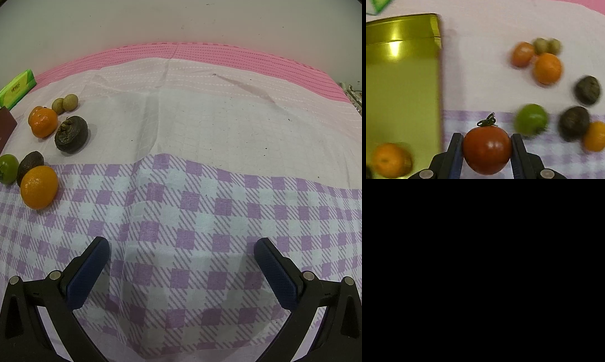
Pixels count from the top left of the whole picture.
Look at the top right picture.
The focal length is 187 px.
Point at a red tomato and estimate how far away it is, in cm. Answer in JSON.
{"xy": [487, 150], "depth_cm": 10.3}
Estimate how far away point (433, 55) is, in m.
0.251
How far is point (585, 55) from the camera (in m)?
0.284
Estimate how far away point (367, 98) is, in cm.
21.2
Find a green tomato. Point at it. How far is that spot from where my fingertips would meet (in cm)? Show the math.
Where the fingertips would meet: at (487, 140), depth ≈ 13.1 cm
Green tomato: at (531, 119), depth ≈ 19.0 cm
Forward = object depth − fingertip depth = 19.0 − 13.1 = 5.9 cm
Right of the fingertips ≈ 4.6 cm
Down from the fingertips ≈ -0.6 cm
Distance = √(forward² + right² + down²) = √(5.9² + 4.6² + (-0.6)²) = 7.5 cm
